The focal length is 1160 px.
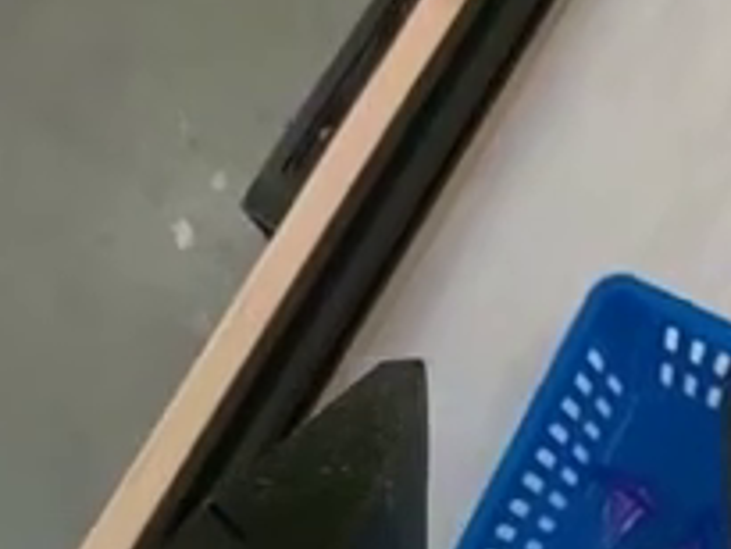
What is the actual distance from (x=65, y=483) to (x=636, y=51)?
106.5 centimetres

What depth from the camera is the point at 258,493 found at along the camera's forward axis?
0.079m

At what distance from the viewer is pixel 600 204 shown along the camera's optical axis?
0.350 metres

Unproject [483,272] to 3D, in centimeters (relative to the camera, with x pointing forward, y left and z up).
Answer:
(35.5, -3.7, 0.1)

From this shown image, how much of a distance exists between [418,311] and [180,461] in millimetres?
83

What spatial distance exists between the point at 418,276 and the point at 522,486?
0.308 ft

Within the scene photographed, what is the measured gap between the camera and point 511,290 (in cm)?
35.1

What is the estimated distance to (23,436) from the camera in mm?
1330

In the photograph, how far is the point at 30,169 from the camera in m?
1.435

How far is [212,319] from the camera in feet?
4.285

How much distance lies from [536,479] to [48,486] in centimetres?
109.6

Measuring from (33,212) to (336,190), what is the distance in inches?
43.99

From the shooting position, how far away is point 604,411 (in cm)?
31.8

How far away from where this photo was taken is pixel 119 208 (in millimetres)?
1380

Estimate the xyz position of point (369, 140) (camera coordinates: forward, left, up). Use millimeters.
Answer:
(367, -2, 43)

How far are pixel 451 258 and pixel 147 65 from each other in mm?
1137

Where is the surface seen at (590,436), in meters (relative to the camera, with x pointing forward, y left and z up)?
(0.317, -0.062, -0.044)

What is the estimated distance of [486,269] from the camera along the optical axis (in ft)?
1.164

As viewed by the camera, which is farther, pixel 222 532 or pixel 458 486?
pixel 458 486
